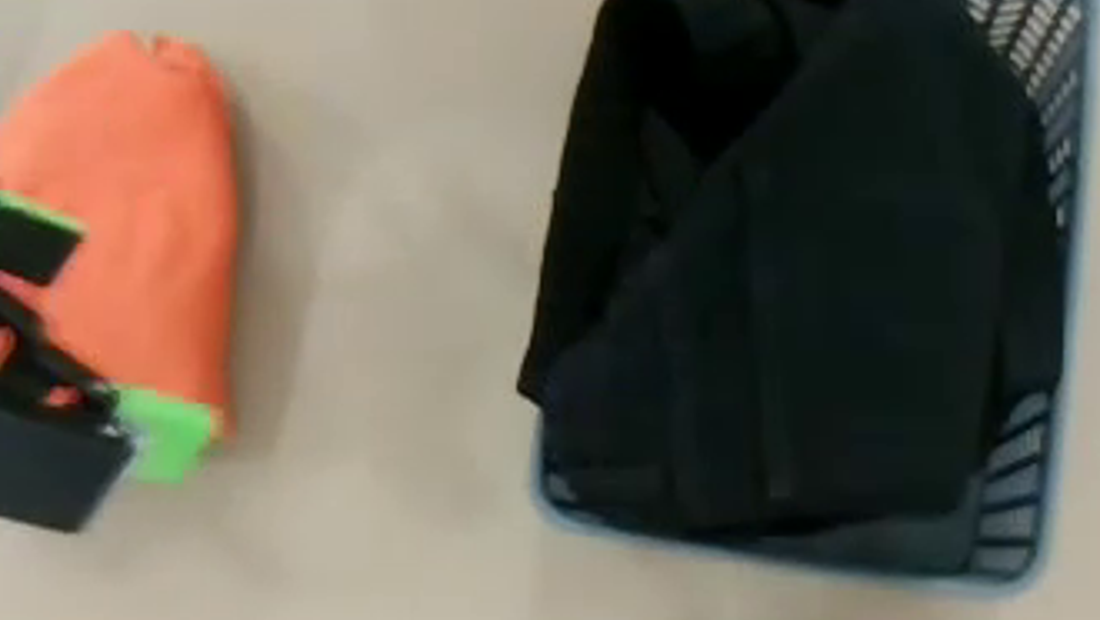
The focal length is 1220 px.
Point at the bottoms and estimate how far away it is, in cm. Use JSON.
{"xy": [791, 241], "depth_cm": 44.7}
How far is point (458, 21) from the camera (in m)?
0.675
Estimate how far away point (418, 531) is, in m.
0.633
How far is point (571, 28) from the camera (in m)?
0.670
